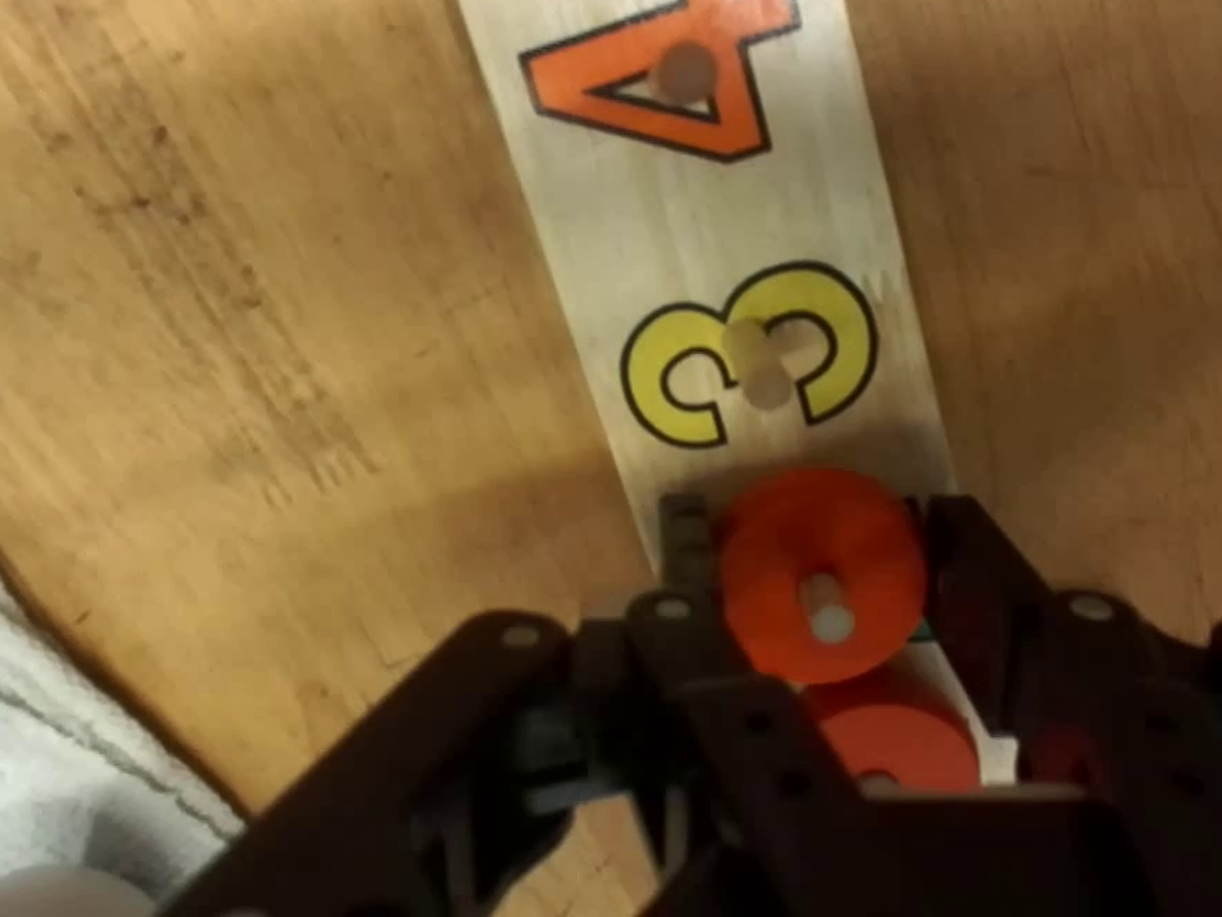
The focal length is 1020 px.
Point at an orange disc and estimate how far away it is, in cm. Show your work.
Location: (815, 524)
Opposite edges: (808, 469), (838, 680)
Apparent size = sqrt((838 - 808)^2 + (680 - 469)^2) = 213 px
True size: about 3.4 cm
Depth = focal length * true size / apparent size = 1020 * 3.4 / 213 = 16.3 cm
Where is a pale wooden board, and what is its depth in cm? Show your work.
Location: (661, 222)
Opposite edges: (539, 236), (879, 157)
Apparent size = sqrt((879 - 539)^2 + (236 - 157)^2) = 349 px
True size: about 5.6 cm
Depth = focal length * true size / apparent size = 1020 * 5.6 / 349 = 16.4 cm
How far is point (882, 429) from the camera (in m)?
0.178
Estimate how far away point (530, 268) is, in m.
0.172
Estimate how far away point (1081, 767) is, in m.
0.099
